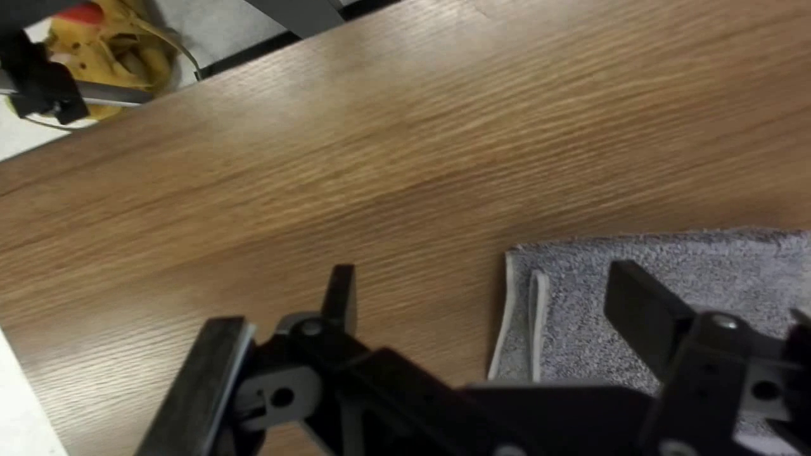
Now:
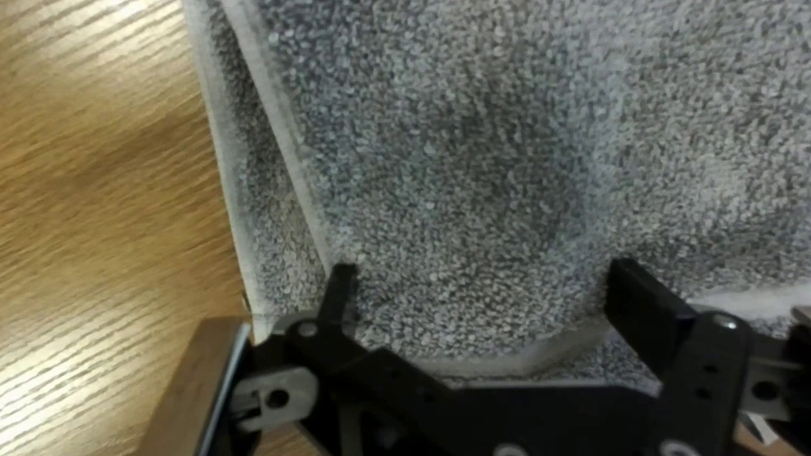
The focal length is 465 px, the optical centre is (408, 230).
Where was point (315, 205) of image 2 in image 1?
[539, 357]
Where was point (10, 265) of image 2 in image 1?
hidden
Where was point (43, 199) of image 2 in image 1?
[404, 328]
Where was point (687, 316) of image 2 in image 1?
on the gripper
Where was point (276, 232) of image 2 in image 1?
[512, 363]
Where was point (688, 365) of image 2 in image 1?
on the gripper
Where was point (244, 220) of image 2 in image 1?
[499, 356]
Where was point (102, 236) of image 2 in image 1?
[425, 349]
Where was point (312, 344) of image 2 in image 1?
on the gripper
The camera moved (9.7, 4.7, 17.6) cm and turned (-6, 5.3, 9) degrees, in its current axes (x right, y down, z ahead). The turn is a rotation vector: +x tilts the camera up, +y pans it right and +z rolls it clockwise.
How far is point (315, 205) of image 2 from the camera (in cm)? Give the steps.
Match in image 1: (539, 357)
Lens distortion: small
Corrected for the turn = (539, 357) rotated by (6, -5.3, -9) degrees = (505, 286)
Disparity in x = 505 - 315 = 190 px
Pixels from centre = 505 - 408 = 97 px
Depth = (focal length * move right - pixels from centre * move ahead) / disparity = (465 * 9.7 - 97 * 17.6) / 190 = (4510.5 - 1707.2) / 190 = 2803.3 / 190 = 14.8 cm
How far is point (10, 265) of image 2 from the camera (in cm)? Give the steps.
Match in image 1: hidden, so can't triangulate
Depth ≈ 16.2 cm
